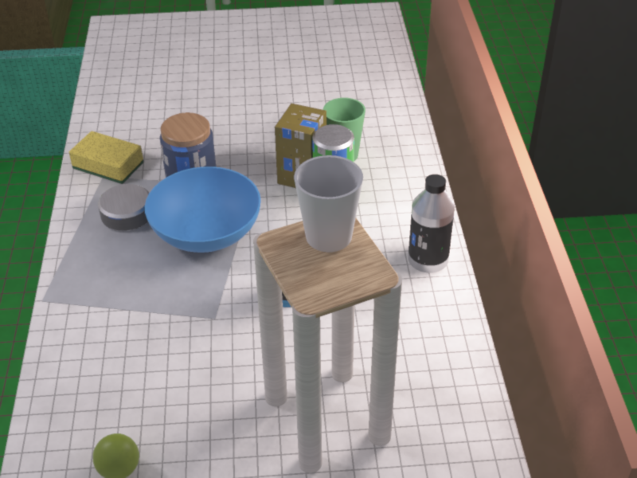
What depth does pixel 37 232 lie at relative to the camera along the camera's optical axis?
2577 millimetres

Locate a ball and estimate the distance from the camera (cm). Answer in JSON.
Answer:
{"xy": [115, 456], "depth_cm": 115.1}

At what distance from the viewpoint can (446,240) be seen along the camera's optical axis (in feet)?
4.64

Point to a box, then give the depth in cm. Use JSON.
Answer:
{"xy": [295, 139], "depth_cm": 153.0}

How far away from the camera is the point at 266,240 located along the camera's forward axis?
1082 mm

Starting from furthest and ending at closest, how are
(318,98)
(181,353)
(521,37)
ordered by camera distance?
(521,37)
(318,98)
(181,353)

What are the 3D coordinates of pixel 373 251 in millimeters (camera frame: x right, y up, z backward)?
(62, -14, -1067)

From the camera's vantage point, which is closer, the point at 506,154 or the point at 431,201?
the point at 431,201

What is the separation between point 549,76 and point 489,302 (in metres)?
0.81

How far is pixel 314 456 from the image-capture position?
3.833ft

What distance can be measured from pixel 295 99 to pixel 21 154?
1.31 meters

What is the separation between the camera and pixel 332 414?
4.123 feet

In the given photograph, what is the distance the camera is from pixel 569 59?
2.25m

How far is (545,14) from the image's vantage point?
134.05 inches

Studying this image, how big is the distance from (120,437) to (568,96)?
61.08 inches

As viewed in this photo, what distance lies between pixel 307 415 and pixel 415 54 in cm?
229.0

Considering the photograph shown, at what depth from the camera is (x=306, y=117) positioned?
154.6 centimetres

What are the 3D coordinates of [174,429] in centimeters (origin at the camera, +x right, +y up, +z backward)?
(-18.8, -24.8, -124.2)

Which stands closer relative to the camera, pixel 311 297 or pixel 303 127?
pixel 311 297
